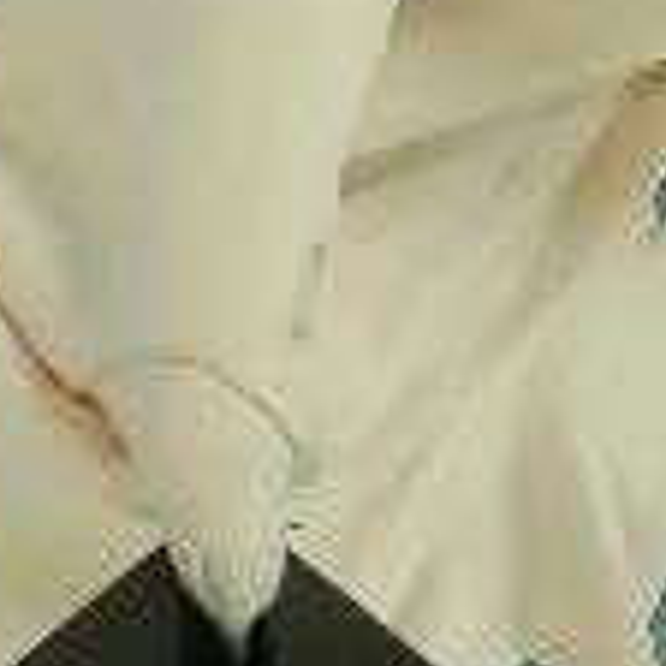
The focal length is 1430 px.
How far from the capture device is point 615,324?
500mm

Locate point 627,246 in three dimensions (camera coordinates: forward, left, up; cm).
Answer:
(49.5, -10.0, 2.9)

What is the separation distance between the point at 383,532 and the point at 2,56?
8.04 inches

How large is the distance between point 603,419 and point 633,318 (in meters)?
0.037

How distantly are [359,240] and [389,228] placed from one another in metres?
0.011

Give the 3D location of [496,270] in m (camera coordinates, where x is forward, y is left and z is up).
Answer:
(0.471, -0.053, 0.020)

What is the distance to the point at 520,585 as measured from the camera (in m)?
0.508

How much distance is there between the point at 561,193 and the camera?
1.563ft

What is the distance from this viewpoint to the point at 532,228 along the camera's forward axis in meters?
0.475

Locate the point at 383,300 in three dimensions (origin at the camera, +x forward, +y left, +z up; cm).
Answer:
(45.0, -1.6, 1.0)

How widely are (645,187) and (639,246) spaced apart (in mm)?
21

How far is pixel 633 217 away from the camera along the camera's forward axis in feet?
1.613

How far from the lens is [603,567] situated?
50.4 centimetres

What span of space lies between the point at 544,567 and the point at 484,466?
0.155 ft

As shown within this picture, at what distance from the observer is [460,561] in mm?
494

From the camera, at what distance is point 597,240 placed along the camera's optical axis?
0.487 meters

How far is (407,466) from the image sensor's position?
46.9 cm

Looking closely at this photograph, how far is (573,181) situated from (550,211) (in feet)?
0.042
